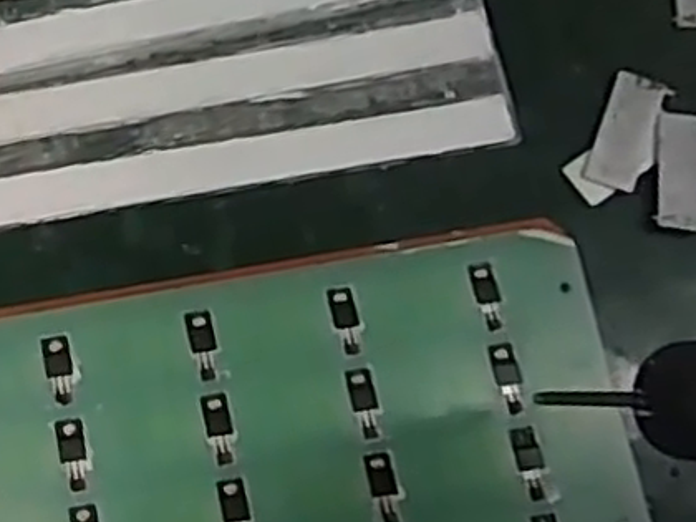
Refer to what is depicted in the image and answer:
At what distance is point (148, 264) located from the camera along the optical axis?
405mm

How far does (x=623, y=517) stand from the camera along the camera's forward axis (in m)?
0.39

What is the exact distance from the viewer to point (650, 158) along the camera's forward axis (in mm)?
463

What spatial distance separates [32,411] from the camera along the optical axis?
0.36 meters

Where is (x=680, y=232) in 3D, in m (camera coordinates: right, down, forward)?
(0.129, -0.010, 0.455)

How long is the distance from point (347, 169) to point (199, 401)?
123 mm

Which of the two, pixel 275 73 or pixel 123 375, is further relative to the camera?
pixel 275 73

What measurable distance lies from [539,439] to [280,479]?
97 millimetres

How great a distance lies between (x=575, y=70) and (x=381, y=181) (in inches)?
3.88

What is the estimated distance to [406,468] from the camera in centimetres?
38.3

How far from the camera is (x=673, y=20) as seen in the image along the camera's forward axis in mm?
490

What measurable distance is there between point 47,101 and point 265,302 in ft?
0.42

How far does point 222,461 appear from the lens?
1.208 ft

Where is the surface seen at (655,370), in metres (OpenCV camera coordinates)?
(0.082, 0.032, 0.309)

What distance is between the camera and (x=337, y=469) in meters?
0.38

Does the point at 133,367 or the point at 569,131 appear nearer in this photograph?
the point at 133,367

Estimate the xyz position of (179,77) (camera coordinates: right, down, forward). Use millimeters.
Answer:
(-72, -77, 425)

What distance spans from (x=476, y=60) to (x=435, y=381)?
0.486 feet

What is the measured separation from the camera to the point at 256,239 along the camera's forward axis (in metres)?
0.42

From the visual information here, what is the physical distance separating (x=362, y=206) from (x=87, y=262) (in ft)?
0.39
